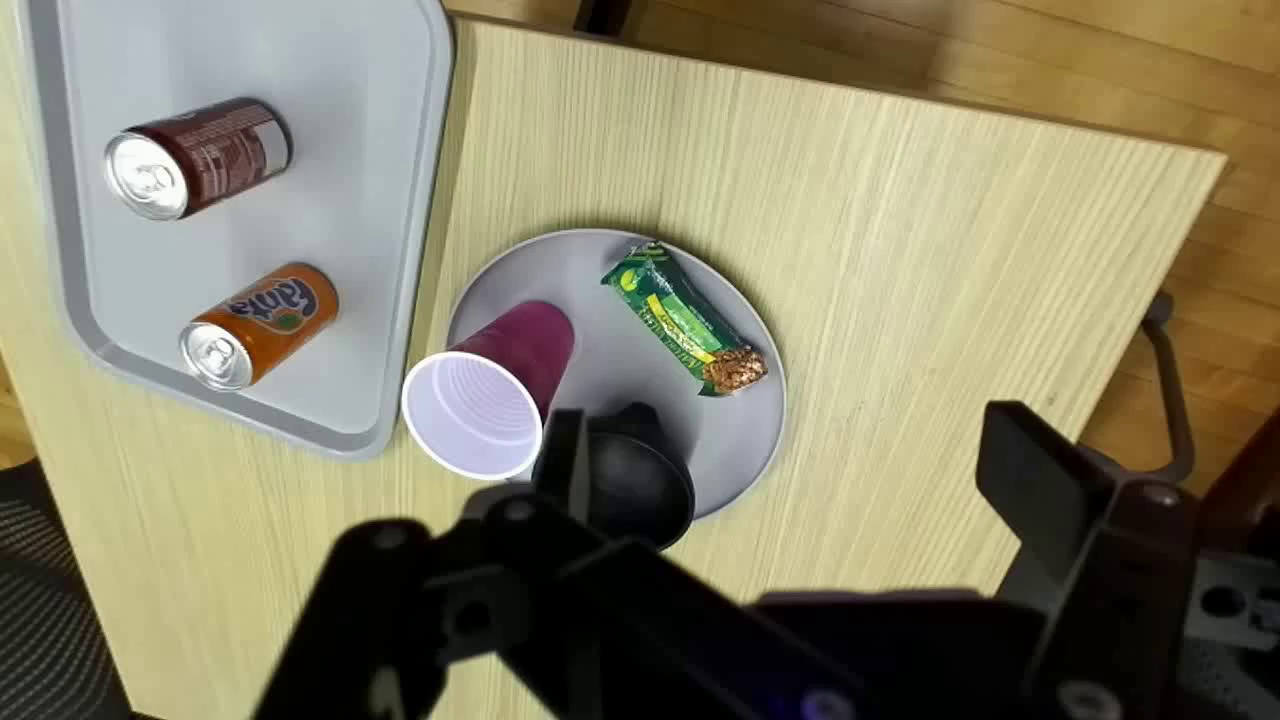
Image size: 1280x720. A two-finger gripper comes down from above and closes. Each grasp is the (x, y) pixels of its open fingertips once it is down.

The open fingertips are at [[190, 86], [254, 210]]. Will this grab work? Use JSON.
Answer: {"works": false, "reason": "slips"}

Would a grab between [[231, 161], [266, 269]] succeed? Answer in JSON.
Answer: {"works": false, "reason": "finger_hits_object"}

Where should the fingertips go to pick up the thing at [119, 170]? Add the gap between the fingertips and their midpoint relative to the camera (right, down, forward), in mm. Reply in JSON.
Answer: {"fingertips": [[146, 103], [216, 222]], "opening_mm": 77, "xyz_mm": [-291, -117, 457]}

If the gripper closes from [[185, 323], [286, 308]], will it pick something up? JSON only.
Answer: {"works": true}

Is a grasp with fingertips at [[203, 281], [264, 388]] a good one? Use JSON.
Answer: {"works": true}

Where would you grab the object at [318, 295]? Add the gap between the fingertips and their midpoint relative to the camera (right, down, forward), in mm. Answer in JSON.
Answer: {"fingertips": [[207, 293], [284, 378]], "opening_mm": 76, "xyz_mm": [-281, -11, 513]}

